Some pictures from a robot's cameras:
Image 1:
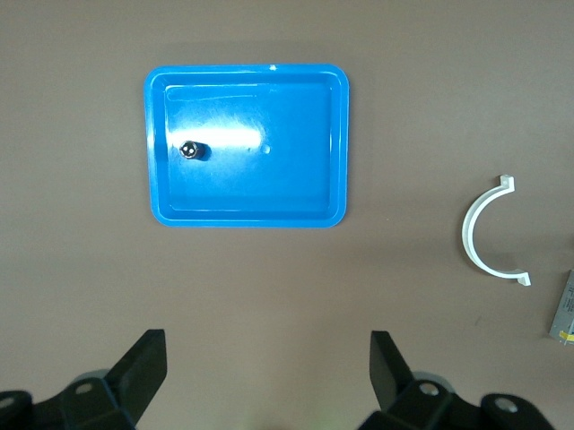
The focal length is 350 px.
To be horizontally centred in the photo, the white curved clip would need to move left.
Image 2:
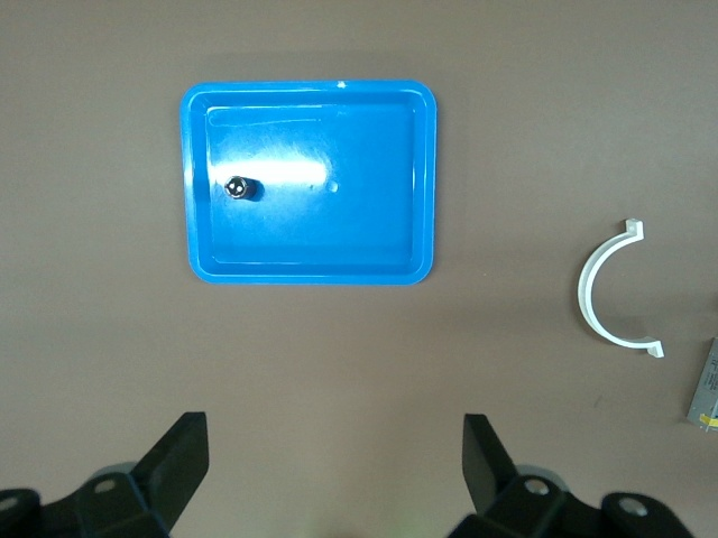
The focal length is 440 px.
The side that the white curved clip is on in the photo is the right.
